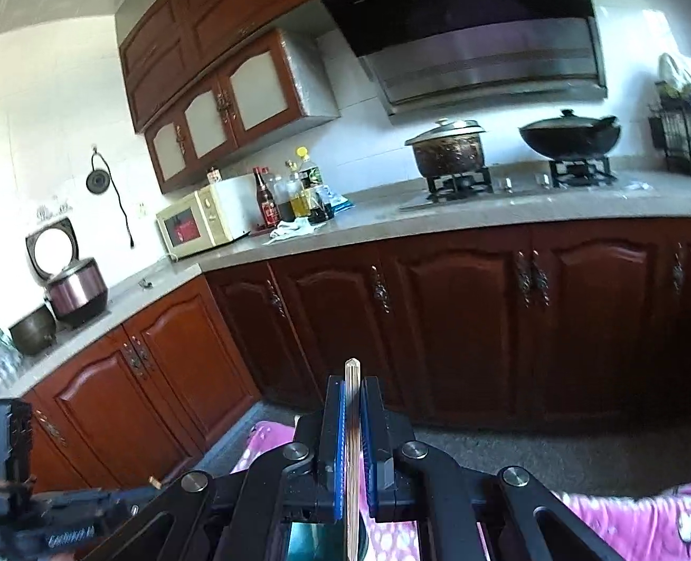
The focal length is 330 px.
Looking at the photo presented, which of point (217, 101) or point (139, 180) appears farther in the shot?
point (139, 180)

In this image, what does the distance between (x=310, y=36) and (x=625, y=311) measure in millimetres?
1549

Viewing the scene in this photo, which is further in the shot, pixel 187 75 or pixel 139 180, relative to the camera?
pixel 139 180

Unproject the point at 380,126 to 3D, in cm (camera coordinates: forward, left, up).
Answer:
(126.1, -14.5, 65.2)

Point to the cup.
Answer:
(321, 558)

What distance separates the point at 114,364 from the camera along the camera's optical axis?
2.960 feet

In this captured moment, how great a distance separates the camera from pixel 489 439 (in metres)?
0.968

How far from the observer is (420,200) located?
94.1cm

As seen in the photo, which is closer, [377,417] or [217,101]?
[377,417]

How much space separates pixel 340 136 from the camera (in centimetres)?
135.7

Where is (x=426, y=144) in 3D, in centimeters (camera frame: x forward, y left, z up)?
(86.0, -23.0, 39.2)

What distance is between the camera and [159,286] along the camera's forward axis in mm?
1098

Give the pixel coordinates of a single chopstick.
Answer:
(353, 457)

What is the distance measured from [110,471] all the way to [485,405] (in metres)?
1.341

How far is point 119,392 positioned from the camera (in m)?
0.898

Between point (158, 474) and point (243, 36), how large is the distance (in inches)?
69.32

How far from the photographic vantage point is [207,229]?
1.407 meters

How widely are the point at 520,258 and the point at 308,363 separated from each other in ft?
2.778

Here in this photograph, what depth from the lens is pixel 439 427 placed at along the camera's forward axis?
1086mm
